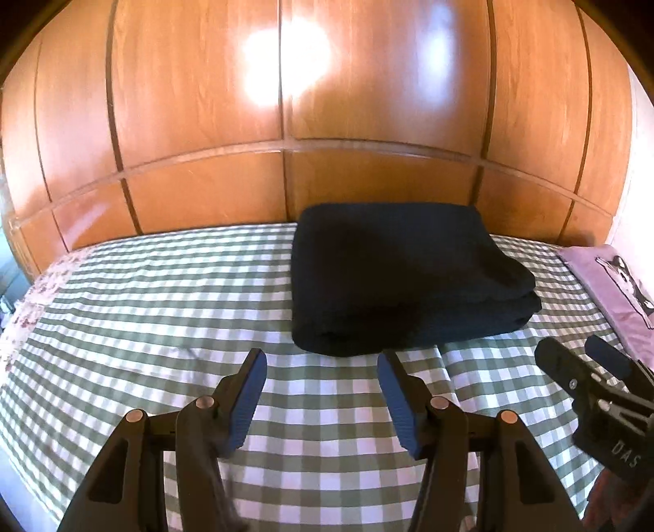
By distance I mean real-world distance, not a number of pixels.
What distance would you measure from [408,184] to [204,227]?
0.412 meters

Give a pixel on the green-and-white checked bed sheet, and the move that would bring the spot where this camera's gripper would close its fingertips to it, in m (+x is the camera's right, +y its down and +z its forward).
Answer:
[164, 295], offset (-0.220, -0.021, 0.172)

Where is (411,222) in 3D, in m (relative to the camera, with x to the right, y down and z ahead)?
(0.124, -0.087, 0.326)

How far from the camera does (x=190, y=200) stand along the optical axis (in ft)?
1.443

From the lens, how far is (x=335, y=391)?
0.671 ft

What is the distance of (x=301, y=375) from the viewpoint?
21.8 centimetres

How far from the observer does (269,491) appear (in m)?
0.136

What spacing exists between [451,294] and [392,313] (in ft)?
0.204

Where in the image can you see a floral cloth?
(45, 287)

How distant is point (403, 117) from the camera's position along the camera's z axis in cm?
33.0

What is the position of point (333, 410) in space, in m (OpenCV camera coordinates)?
(0.010, 0.103, 0.190)

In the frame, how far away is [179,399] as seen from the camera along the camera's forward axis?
0.195 meters

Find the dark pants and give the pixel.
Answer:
(401, 278)

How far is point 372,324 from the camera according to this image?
0.220 metres

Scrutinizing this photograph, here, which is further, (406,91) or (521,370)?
(406,91)

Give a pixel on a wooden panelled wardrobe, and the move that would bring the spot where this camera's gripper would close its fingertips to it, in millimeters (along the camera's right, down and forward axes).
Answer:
(286, 102), offset (-56, -325, 193)

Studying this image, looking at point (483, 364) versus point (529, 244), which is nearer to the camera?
point (483, 364)

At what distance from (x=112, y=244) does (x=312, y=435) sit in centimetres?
59.6

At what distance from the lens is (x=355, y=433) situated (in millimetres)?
174

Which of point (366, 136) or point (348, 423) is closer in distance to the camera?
point (348, 423)

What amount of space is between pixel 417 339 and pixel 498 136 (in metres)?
0.417
